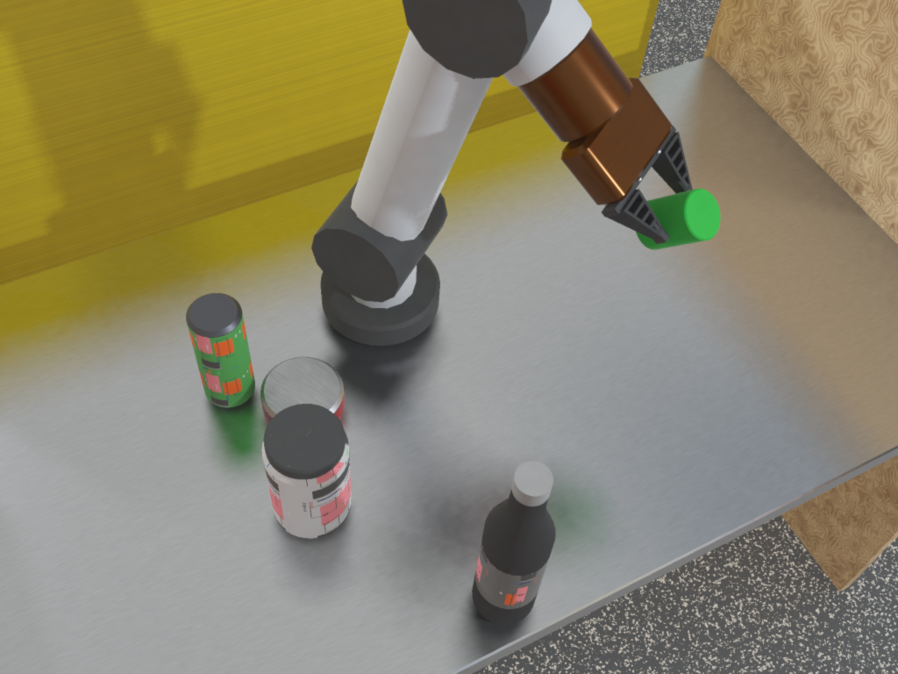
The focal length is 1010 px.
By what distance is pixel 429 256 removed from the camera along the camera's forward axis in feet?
3.916

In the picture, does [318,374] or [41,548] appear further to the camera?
[318,374]

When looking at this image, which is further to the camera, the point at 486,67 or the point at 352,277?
the point at 352,277

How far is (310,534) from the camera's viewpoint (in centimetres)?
96.5

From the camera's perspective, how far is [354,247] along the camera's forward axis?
1.002 m

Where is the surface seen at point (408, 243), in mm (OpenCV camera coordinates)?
(-41, -94, 1015)

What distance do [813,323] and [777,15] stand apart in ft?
1.363

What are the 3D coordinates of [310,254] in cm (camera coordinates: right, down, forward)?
(-16.3, -9.6, 118.5)

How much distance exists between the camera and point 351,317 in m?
1.092

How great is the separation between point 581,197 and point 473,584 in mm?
541

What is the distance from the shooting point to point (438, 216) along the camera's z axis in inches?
41.62

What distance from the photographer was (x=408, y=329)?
1100 millimetres

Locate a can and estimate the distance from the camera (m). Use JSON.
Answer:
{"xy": [302, 386], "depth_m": 1.037}

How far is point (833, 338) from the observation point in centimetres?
115.6

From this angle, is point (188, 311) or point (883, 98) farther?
point (883, 98)

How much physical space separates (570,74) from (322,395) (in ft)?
1.423

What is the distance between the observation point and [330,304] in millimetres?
1102

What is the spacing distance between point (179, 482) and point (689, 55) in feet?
5.943
